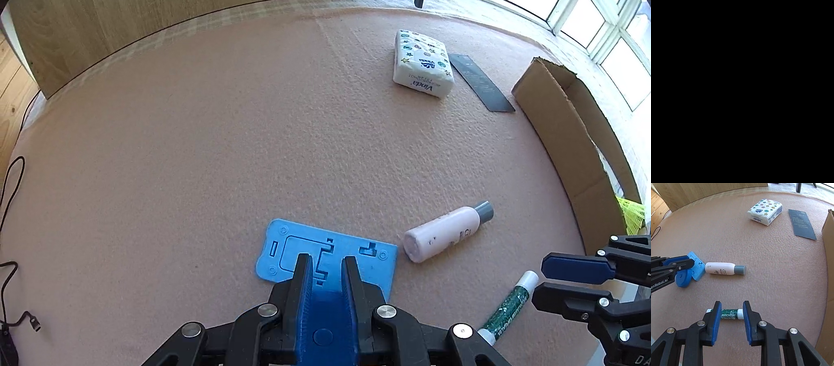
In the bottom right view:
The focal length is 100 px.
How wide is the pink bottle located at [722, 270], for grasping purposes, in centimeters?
2.1 cm

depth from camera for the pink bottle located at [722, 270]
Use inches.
6.7 in

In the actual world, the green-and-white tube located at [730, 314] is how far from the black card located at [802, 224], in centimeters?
23.4 cm

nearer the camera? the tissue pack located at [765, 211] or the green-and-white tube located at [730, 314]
the green-and-white tube

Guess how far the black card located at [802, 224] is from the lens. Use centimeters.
16.4 cm

